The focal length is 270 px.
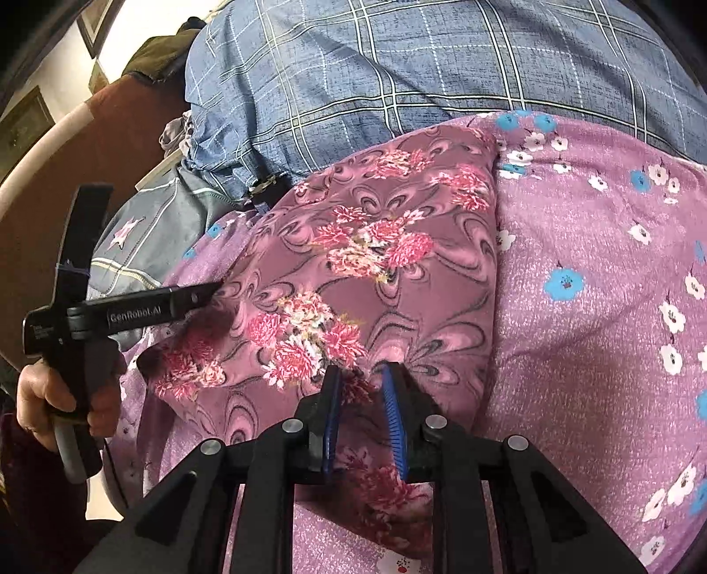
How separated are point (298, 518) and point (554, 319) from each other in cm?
16.3

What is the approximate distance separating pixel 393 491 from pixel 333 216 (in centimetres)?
16.7

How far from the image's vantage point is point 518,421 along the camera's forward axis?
97 millimetres

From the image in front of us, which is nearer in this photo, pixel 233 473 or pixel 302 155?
pixel 233 473

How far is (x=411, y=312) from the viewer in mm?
126

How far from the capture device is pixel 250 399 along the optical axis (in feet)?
0.420

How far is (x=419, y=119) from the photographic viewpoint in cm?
26.7

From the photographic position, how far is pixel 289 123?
345 millimetres

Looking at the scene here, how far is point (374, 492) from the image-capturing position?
8.8 cm

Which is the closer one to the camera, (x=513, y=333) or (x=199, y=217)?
(x=513, y=333)

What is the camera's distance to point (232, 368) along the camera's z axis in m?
0.144

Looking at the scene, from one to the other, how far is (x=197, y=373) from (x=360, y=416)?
0.367 ft

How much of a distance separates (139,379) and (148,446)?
0.311 feet

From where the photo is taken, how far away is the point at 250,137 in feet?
1.230

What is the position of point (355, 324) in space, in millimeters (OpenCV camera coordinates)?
(-1, 12, 131)

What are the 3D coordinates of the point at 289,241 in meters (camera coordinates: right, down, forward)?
(-0.047, -0.040, 0.180)

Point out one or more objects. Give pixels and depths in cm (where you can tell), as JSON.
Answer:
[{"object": "pink star", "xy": [123, 233]}, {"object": "purple flowered sheet", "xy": [597, 309]}, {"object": "brown headboard", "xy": [89, 146]}, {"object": "blue checked quilt", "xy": [376, 80], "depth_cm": 25.7}]

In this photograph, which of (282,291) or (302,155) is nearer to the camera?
(282,291)
